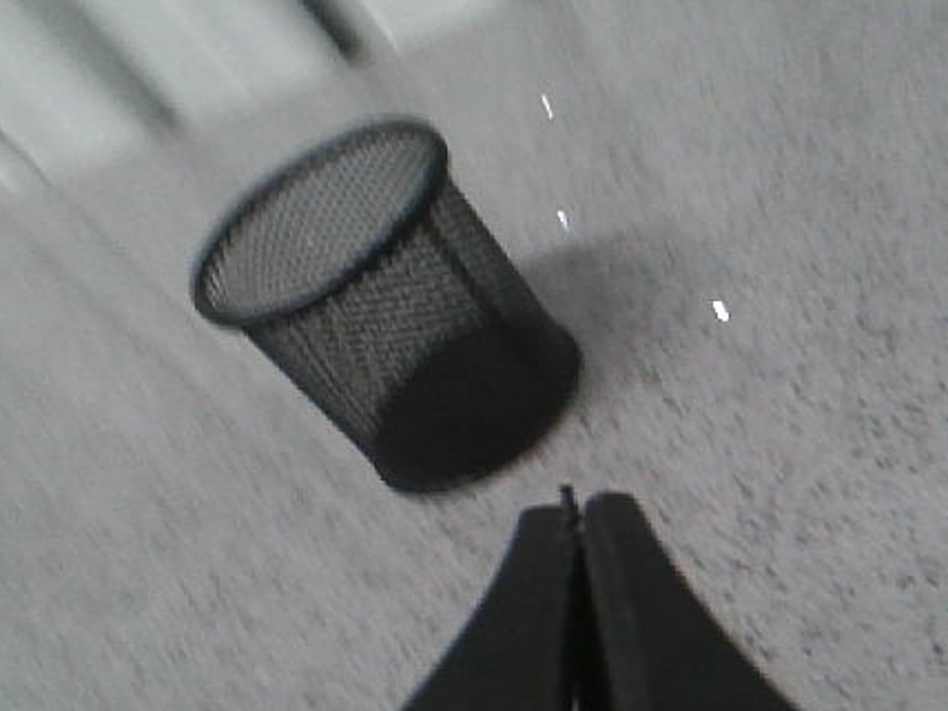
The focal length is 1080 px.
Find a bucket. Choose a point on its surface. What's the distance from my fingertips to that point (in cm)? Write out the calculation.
Where the fingertips would meet: at (588, 581), depth ≈ 11.7 cm
Bucket: at (386, 313), depth ≈ 30.9 cm
Ahead = object depth − fingertip depth = 30.9 − 11.7 = 19.2 cm
Right of the fingertips ≈ -5.6 cm
Down from the fingertips ≈ -2.4 cm
Distance = √(ahead² + right² + down²) = √(19.2² + (-5.6)² + (-2.4)²) = 20.1 cm
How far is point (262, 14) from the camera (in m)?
0.683
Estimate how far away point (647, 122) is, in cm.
46.6
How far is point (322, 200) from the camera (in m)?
0.365
